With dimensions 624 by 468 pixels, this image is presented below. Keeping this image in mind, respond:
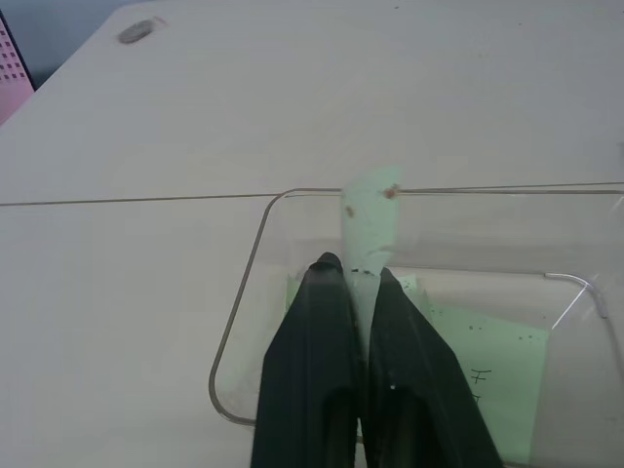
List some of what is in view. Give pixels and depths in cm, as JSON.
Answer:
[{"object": "green note", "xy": [371, 219], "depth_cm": 7.5}]

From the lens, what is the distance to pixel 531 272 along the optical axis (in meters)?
0.23

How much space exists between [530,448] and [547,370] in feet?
0.13

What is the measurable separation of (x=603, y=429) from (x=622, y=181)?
171 millimetres

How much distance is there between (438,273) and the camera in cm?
24.0

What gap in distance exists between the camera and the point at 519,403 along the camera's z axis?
19.0 centimetres

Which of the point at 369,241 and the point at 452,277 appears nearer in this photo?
the point at 369,241

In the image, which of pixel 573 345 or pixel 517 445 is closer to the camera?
pixel 517 445

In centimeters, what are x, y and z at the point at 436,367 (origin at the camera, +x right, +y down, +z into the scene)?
(2.0, 2.1, 6.1)

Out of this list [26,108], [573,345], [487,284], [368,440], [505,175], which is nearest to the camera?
[368,440]

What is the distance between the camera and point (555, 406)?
0.19 m

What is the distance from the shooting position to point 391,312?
66 millimetres

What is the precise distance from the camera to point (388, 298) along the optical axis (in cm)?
6.9

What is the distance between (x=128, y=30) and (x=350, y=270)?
2.309 ft

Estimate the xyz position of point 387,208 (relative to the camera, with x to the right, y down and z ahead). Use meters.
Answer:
(0.015, -0.006, 0.075)

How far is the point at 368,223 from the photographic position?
7.5 cm

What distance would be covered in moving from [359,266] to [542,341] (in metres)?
0.18

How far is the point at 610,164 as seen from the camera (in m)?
0.27
